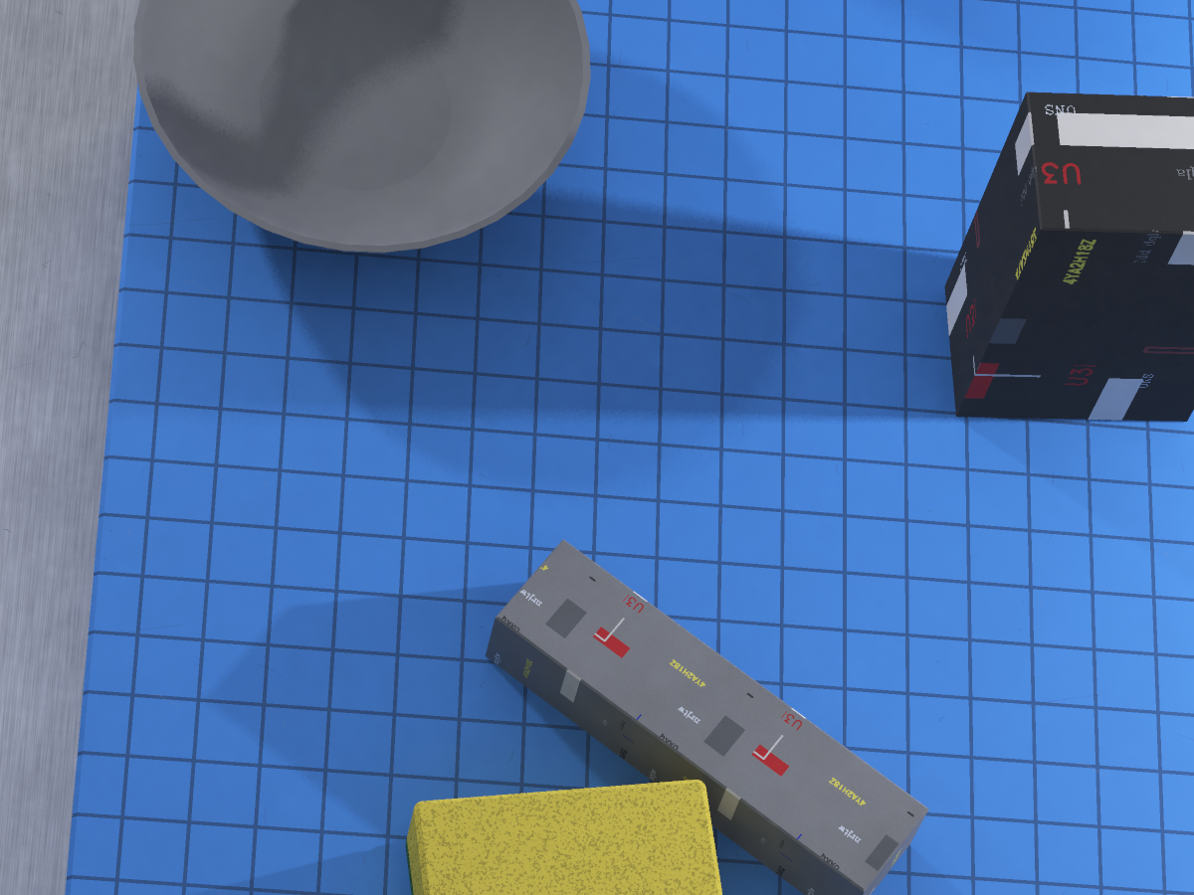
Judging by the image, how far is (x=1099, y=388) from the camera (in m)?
1.672

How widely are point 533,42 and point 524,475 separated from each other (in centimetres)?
18.8

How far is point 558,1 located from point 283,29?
0.382 ft

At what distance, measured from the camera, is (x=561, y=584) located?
1.593m

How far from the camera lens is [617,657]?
5.190 feet

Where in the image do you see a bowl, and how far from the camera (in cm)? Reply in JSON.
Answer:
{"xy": [365, 109], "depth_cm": 171.5}

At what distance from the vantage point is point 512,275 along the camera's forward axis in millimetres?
1693

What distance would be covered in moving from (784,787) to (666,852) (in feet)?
0.176

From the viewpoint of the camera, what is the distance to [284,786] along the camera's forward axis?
5.193 feet

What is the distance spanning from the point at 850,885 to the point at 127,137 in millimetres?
1192

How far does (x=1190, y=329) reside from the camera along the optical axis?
1.629m

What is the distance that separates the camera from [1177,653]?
1.655 m

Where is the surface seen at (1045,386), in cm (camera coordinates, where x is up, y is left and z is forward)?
(2.4, -17.9, 166.8)

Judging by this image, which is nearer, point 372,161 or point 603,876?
point 603,876

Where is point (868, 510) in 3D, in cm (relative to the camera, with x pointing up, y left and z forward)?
(-2.5, -10.8, 166.6)

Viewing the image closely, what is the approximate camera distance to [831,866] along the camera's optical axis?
1.556m

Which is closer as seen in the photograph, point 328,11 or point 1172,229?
point 1172,229
